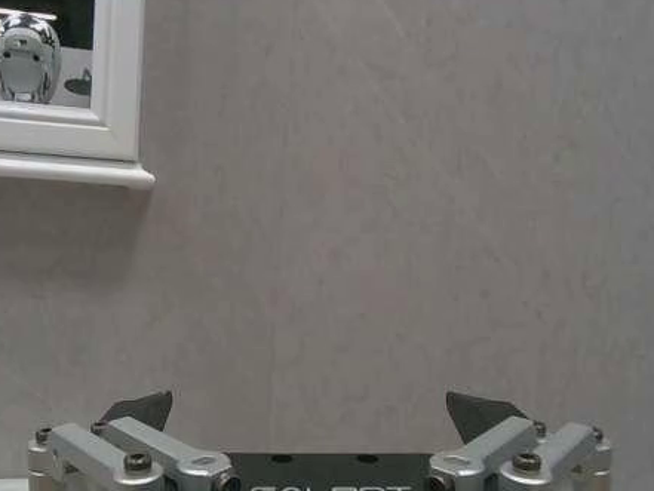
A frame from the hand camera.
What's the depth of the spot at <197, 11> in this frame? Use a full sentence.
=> From the lens, the spot at <197, 11> is about 71.8 cm away.
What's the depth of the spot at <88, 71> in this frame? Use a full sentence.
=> From the lens, the spot at <88, 71> is about 61.9 cm away.
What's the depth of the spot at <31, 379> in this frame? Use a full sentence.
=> From the lens, the spot at <31, 379> is about 67.8 cm away.
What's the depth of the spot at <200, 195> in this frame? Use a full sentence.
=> From the lens, the spot at <200, 195> is about 73.0 cm away.
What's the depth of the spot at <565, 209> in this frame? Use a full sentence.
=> From the lens, the spot at <565, 209> is about 88.4 cm away.
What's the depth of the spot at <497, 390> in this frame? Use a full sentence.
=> From the lens, the spot at <497, 390> is about 86.6 cm away.
